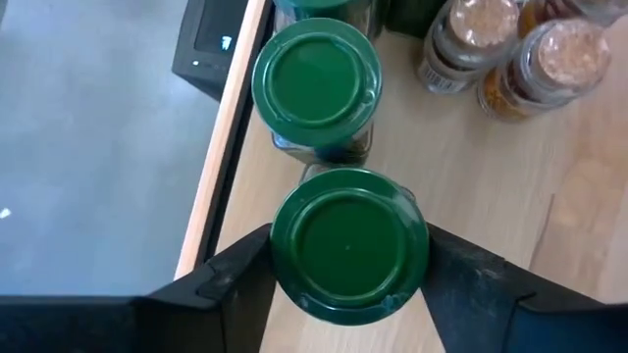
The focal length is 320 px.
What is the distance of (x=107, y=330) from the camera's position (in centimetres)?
3.6

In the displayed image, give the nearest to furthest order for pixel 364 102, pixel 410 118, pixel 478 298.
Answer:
pixel 478 298 < pixel 364 102 < pixel 410 118

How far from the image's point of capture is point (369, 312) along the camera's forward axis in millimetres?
84

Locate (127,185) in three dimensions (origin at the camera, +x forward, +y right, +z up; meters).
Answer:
(1.104, -0.661, -0.023)

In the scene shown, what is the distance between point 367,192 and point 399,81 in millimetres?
139

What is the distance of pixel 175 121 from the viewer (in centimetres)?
108.9

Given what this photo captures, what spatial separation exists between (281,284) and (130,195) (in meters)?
1.196

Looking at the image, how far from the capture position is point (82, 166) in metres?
1.132

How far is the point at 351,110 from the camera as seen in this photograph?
0.097m

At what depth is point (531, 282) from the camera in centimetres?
6.2

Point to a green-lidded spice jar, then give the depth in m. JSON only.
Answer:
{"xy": [348, 244], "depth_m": 0.085}

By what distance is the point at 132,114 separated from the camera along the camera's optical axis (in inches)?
43.81

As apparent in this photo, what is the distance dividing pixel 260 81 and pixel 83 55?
1.403 metres

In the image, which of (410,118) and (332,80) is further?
(410,118)

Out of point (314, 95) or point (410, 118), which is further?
point (410, 118)

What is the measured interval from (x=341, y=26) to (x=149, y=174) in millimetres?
1154

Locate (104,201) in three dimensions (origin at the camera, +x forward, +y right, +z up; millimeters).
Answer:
(1115, -749, -79)

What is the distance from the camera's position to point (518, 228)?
0.191 meters
